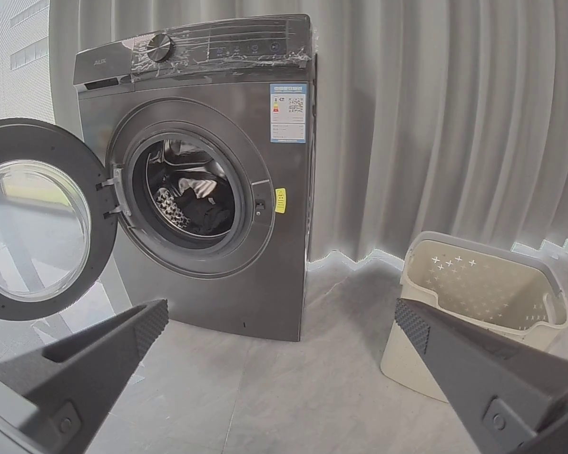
quick check: the grey curtain @ x=444, y=4 or the point at x=350, y=236 closer to cam?
Options: the point at x=350, y=236 | the grey curtain @ x=444, y=4
Answer: the grey curtain @ x=444, y=4
The point at x=285, y=158 nearer to the lens than the point at x=494, y=272?
Options: Yes | No
Answer: Yes
Depth comparison between the point at x=219, y=72 and the point at x=337, y=301: which is farther?
Options: the point at x=337, y=301 | the point at x=219, y=72
Answer: the point at x=337, y=301
If I'm looking through this camera, how far away is the point at x=238, y=384?
Options: 39 cm | 25 cm | 62 cm
Answer: 62 cm
Q: distance between the point at x=396, y=227 and the grey curtain @ x=444, y=4?
Options: 89 cm | 150 cm
Answer: 89 cm
From the camera, how far is the point at x=396, y=227?
Options: 26 cm | 201 cm | 52 cm | 102 cm
Answer: 102 cm
How far is it from the point at x=494, y=272 over to the point at x=219, y=72?
Options: 138 cm | 82 cm | 232 cm
Answer: 82 cm
